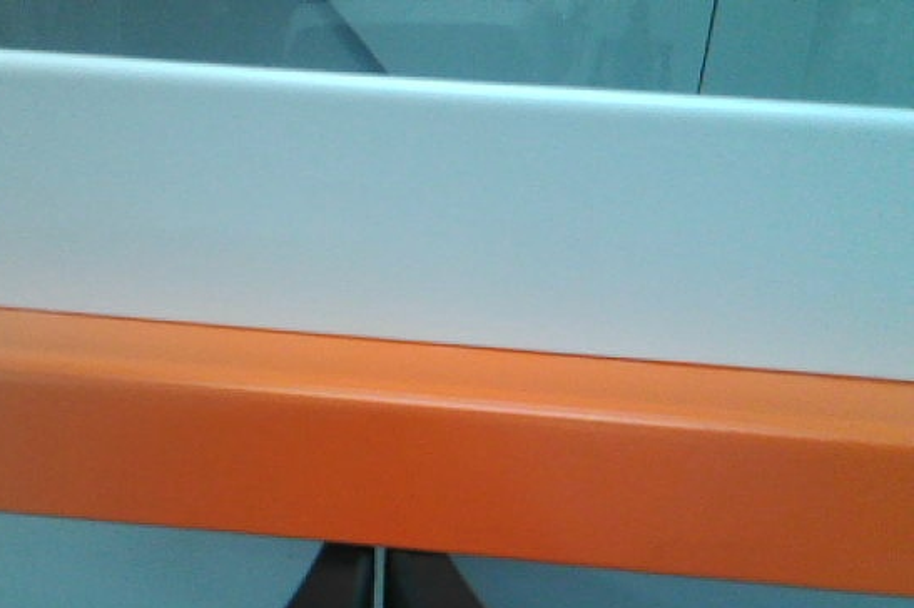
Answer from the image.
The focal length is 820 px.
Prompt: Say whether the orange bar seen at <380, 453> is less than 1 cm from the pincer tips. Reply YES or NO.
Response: NO

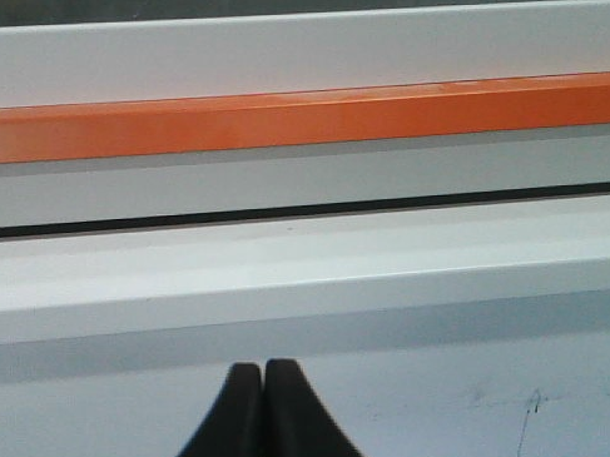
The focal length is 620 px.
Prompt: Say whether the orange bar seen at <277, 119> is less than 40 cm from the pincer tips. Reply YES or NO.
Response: YES

